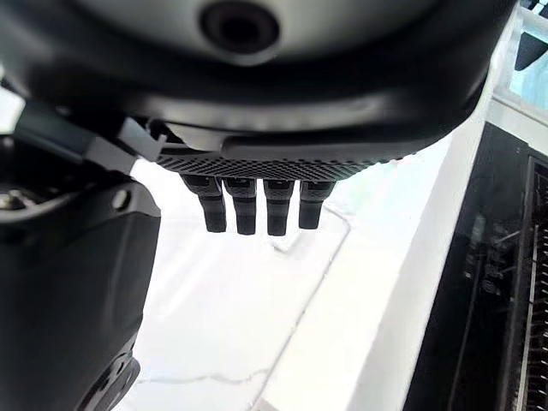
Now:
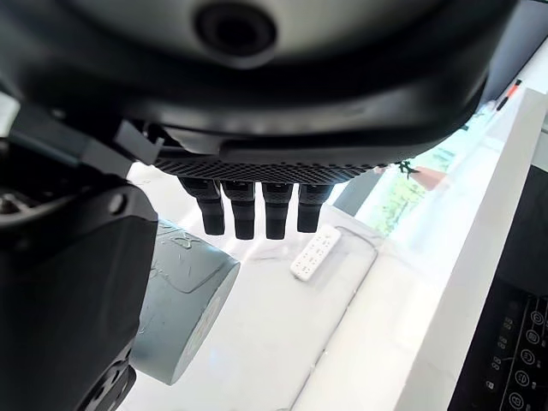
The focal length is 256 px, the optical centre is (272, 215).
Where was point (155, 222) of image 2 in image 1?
on the gripper
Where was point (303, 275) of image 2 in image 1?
[283, 246]
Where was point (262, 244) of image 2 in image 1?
hidden
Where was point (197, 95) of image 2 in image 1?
on the gripper
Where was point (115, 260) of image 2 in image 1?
on the gripper
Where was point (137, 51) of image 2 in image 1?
on the gripper
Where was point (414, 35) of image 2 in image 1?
on the gripper
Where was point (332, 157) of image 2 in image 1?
on the gripper
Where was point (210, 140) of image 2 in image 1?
on the gripper
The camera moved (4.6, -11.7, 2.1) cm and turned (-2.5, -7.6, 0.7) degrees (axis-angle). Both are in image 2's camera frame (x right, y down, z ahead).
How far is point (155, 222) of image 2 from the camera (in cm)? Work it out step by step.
Match in image 1: it moves with the camera, so can't triangulate
Estimated depth ≈ 7.7 cm
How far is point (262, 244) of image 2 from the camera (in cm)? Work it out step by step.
Match in image 1: hidden, so can't triangulate
Estimated depth ≈ 75.0 cm
